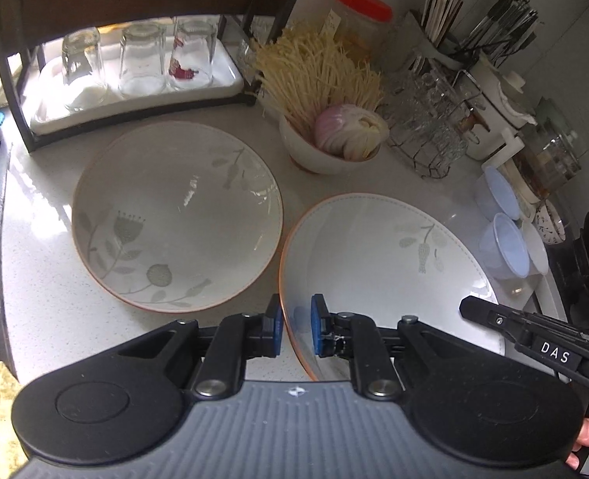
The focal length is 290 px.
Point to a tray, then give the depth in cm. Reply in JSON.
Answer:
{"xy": [135, 105], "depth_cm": 26.8}

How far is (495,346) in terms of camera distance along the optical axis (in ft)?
0.581

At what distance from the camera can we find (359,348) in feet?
0.262

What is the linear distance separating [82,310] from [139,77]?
280 mm

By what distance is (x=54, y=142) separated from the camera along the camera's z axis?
0.755 ft

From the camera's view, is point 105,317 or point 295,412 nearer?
point 295,412

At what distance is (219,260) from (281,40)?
0.222 metres

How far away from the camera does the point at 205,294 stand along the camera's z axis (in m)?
0.219

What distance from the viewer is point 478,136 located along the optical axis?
1.619 ft

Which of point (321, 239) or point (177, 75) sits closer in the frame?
point (321, 239)

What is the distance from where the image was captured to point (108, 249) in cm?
20.7

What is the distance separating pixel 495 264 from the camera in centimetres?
38.5

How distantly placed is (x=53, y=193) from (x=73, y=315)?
0.409 feet

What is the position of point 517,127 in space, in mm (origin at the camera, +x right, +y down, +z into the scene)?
(462, -229, 442)

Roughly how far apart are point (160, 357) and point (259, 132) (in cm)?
31.6

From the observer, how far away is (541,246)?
0.457 meters

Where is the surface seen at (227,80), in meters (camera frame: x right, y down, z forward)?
(-0.087, -0.205, 0.332)

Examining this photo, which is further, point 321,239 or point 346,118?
point 346,118
